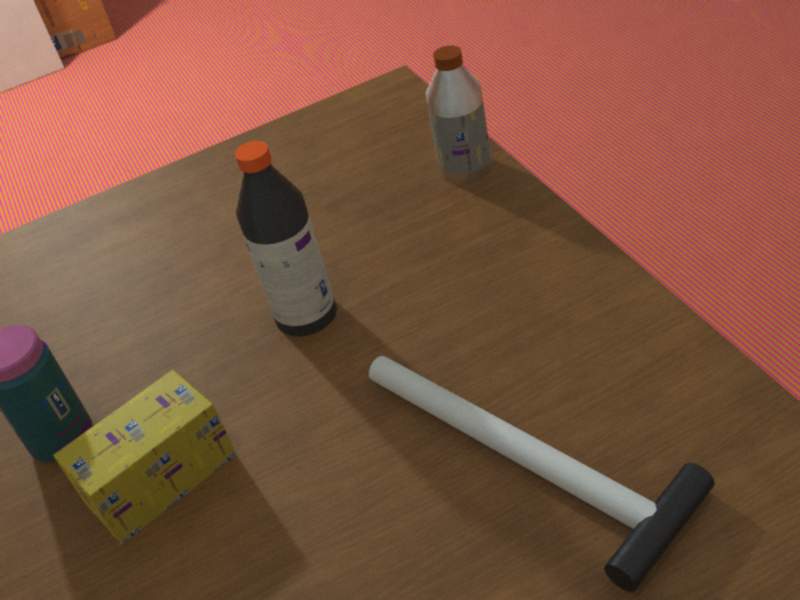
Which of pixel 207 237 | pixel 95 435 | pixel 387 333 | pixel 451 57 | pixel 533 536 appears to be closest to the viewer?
pixel 533 536

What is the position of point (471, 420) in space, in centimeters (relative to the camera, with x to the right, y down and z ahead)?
(6.0, 10.1, 83.1)

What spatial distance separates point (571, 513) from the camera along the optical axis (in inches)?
30.51

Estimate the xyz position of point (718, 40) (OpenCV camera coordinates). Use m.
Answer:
(0.786, -0.640, 2.436)

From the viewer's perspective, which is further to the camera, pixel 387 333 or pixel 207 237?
pixel 207 237

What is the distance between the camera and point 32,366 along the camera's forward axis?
0.84 m

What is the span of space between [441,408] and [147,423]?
24.9 cm

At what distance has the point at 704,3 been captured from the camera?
2.58 metres

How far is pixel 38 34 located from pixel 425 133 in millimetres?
2073

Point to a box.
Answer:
(146, 455)

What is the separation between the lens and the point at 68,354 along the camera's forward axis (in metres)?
1.02

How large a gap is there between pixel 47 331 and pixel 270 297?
0.27 meters

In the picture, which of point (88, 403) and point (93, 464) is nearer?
point (93, 464)

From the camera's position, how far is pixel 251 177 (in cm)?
87.2

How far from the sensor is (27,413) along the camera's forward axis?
862 mm

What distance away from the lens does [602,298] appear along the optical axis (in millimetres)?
942

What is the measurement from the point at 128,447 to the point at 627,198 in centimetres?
146.1

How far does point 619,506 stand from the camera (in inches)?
29.37
